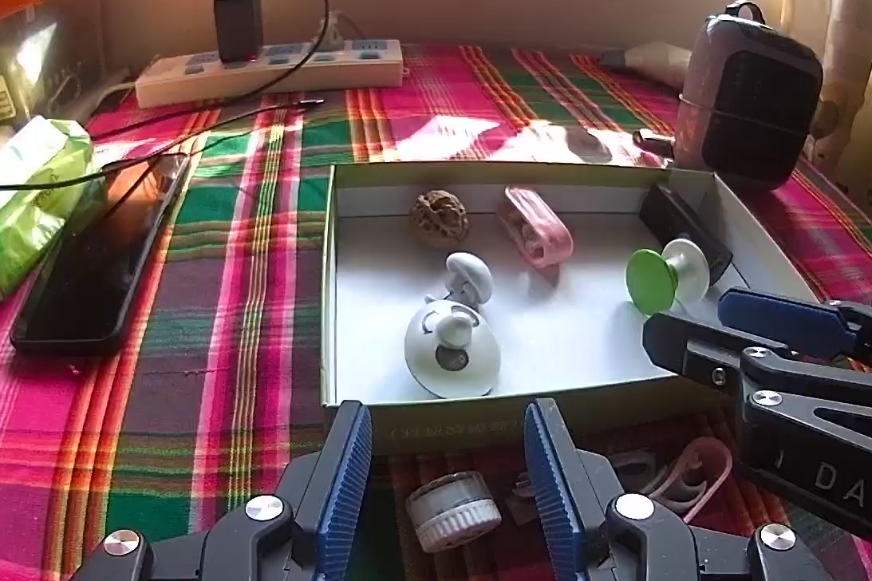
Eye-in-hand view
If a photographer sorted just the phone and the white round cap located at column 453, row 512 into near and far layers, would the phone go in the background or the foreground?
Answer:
the background
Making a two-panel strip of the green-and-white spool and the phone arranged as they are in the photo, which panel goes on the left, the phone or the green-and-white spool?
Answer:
the phone
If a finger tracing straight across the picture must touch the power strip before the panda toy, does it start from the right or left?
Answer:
left
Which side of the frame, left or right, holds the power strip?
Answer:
left
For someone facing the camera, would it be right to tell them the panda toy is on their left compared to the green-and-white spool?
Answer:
no
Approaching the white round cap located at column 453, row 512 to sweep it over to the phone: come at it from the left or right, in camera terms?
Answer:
right
